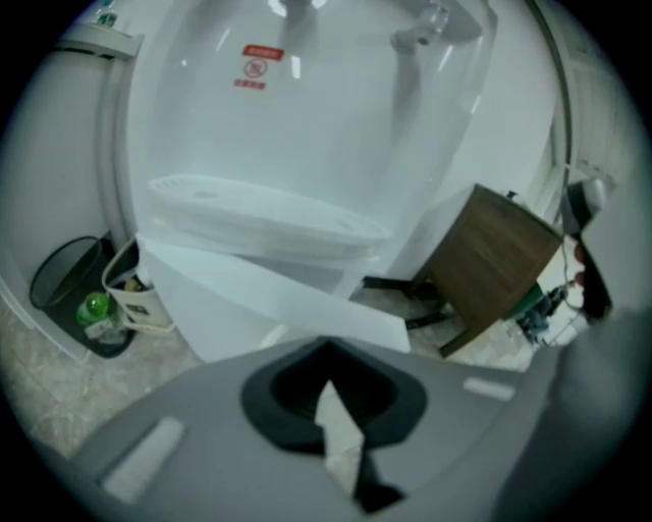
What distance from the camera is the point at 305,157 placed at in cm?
12.2

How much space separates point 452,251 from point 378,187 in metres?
0.763

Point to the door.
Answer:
(266, 297)

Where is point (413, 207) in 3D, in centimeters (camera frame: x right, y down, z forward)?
(9.0, -5.6, 14.4)

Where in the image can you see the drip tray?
(256, 209)

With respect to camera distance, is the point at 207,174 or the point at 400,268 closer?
the point at 207,174

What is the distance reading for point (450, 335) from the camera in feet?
2.475

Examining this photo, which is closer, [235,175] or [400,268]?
[235,175]

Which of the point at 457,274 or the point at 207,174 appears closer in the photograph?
the point at 207,174

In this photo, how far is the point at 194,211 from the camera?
0.083 metres

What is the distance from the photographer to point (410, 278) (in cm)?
84.5

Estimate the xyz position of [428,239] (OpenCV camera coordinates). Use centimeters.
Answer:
(49.1, -10.6, 66.2)

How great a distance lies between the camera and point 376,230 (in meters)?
0.150

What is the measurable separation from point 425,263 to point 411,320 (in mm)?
327

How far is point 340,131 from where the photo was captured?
113 millimetres

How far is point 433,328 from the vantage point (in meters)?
0.749

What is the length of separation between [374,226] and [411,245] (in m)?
0.609

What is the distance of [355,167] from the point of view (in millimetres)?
134
